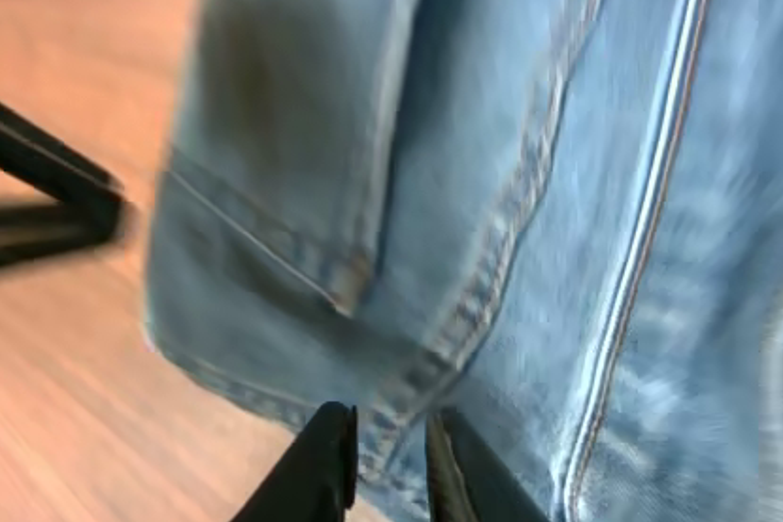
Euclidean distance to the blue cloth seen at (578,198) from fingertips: 0.115 meters
